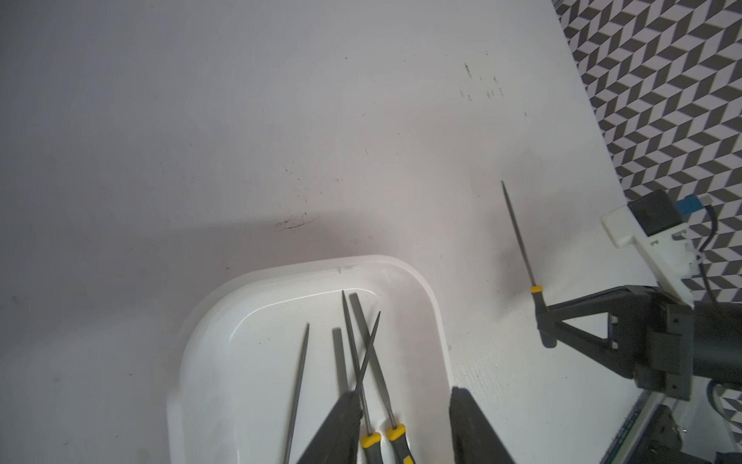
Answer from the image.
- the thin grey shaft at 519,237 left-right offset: Right 0.190m.
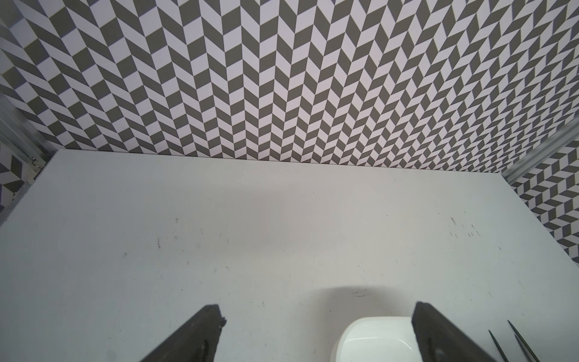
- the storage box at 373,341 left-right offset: Right 0.111m.
